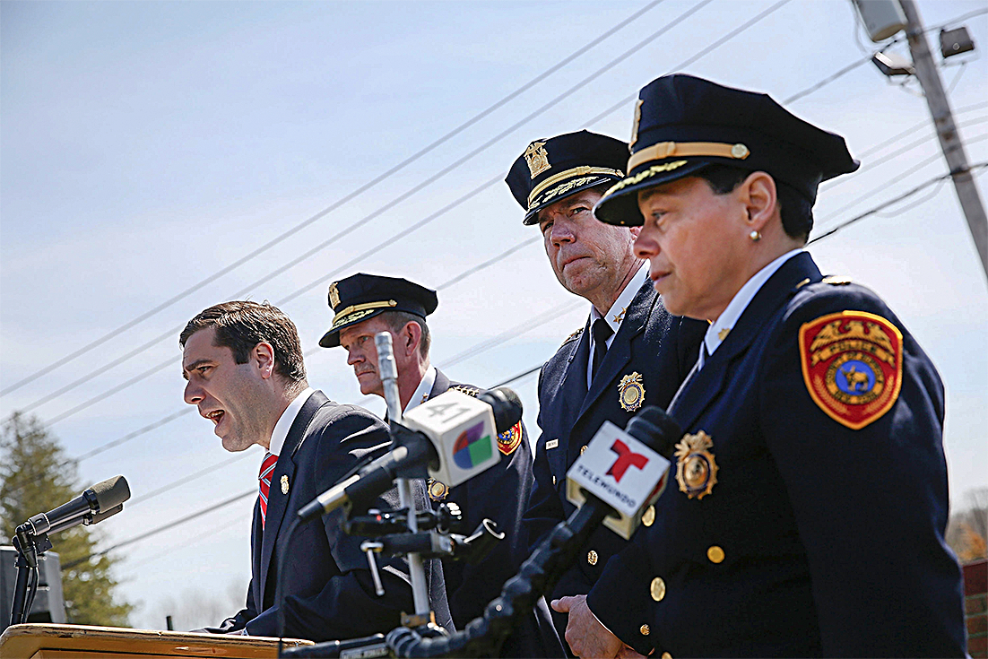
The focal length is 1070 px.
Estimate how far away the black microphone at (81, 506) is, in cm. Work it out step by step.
Edges: (17, 530), (125, 478)
Real span across the line of sight ≈ 42.4 cm
Span in pixels = √((125 - 17)² + (530 - 478)²) = 120 px
Depth = focal length × real span / span in pixels = 1070 × 42.4 / 120 = 378.1 cm
